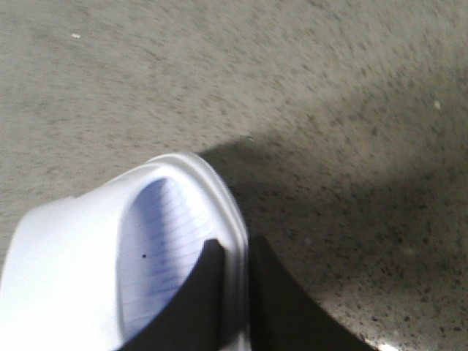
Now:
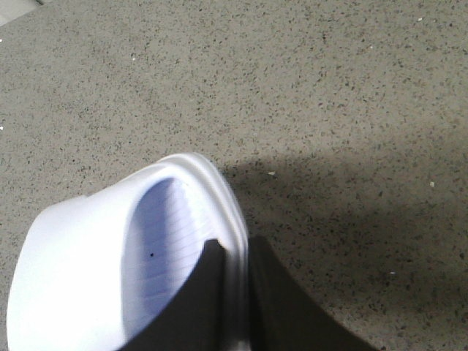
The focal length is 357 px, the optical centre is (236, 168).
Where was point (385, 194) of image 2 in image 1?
[383, 132]
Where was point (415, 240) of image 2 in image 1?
[427, 181]
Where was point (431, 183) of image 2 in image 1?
[438, 107]
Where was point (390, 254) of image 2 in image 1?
[399, 204]
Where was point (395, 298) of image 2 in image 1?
[412, 257]
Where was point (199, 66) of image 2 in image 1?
[151, 27]
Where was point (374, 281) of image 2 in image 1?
[384, 240]
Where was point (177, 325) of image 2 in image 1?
on the gripper
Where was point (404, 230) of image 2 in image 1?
[411, 172]
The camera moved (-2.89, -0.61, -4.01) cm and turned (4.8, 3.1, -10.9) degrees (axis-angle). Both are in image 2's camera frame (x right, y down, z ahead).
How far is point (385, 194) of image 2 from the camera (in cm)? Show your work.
In image 1: (383, 132)
Lens distortion: small
Without the rotation = (383, 132) rotated by (-4.8, -3.1, 10.9) degrees = (362, 188)
Parallax in x = 362 - 385 = -23 px
Pixels from centre = 362 - 236 = 126 px
Depth = (focal length * move right - pixels from centre * move ahead) / parallax = (357 * (-2.89) - 126 * (-4.01)) / (-23) = (-1031.73 - (-505.26)) / (-23) = -526.47 / (-23) = 22.9 cm
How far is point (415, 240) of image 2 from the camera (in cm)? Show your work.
In image 1: (427, 181)
Lens distortion: small
Without the rotation = (427, 181) rotated by (-4.8, -3.1, 10.9) degrees = (396, 244)
Parallax in x = 396 - 415 = -19 px
Pixels from centre = 396 - 236 = 160 px
Depth = (focal length * move right - pixels from centre * move ahead) / parallax = (357 * (-2.89) - 160 * (-4.01)) / (-19) = (-1031.73 - (-641.6)) / (-19) = -390.13 / (-19) = 20.5 cm
